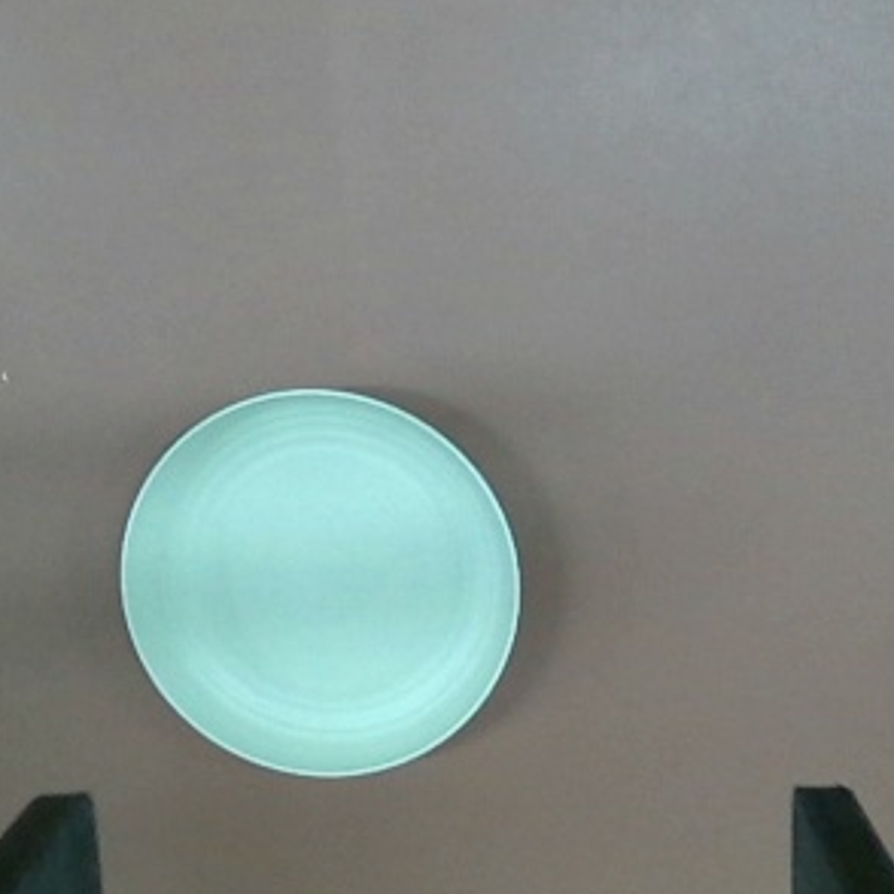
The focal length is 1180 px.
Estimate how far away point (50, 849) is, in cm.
13.3
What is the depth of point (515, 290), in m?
0.649
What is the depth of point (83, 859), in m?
0.146
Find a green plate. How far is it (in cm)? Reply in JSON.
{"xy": [317, 576], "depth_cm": 67.1}
